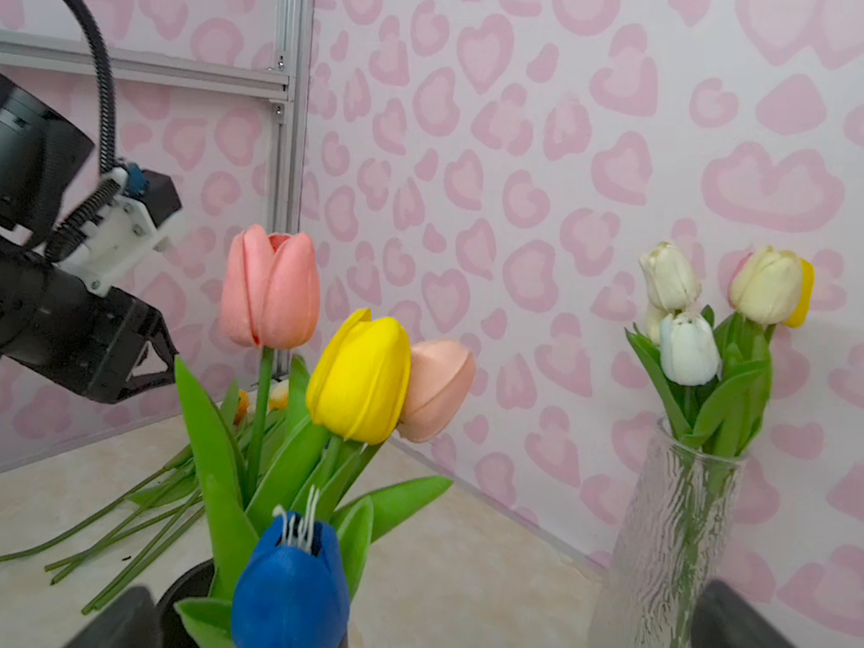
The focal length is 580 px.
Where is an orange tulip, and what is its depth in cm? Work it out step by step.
Location: (267, 302)
Edges: (225, 281), (319, 296)
Span in the image = √((319 − 225)² + (296 − 281)²) = 95 px
True span ≈ 3.5 cm
Distance from the camera = focal length × true span ÷ span in the image = 580 × 3.5 ÷ 95 = 21.4 cm
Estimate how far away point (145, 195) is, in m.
0.402
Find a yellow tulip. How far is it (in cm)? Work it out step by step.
Location: (360, 378)
Edges: (319, 360), (406, 391)
Span in the image = √((406 − 319)² + (391 − 360)²) = 92 px
True span ≈ 3.3 cm
Distance from the camera = focal length × true span ÷ span in the image = 580 × 3.3 ÷ 92 = 20.8 cm
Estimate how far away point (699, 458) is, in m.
0.404
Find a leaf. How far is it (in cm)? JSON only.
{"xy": [210, 638], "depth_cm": 16.7}
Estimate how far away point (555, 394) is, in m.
0.623
